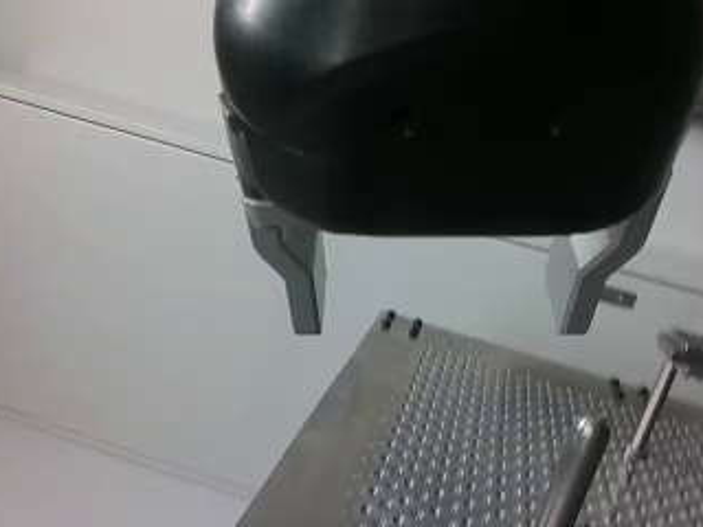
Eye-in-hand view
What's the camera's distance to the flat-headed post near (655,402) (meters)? Roughly 0.52 meters
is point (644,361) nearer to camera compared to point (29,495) Yes
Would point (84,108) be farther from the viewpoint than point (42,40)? No
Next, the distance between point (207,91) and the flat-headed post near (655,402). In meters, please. Roughly 1.15 meters
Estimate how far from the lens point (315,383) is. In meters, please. Roughly 1.29 meters
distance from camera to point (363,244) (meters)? Roughly 1.18 meters
